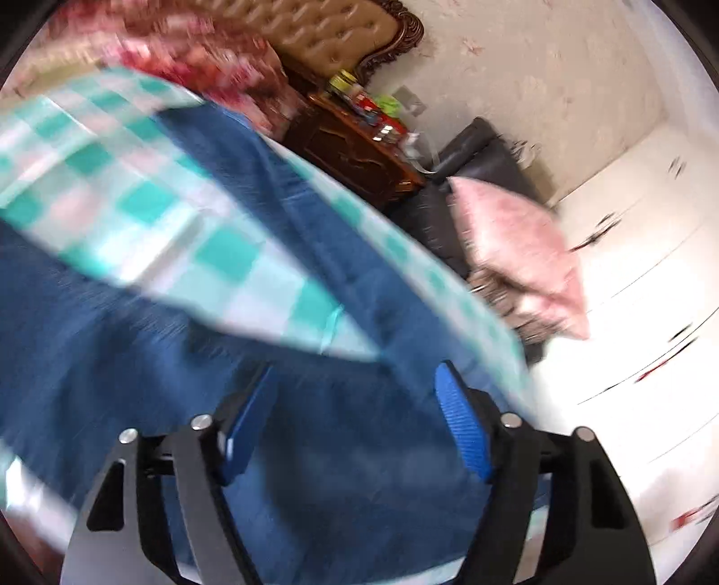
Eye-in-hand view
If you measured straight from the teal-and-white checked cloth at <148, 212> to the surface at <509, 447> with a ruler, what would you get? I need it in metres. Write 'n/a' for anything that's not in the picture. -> 0.328
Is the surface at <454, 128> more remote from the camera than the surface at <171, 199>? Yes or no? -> Yes
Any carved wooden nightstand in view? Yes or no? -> Yes
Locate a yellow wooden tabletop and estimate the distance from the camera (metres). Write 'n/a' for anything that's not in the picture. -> n/a
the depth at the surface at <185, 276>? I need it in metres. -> 0.219
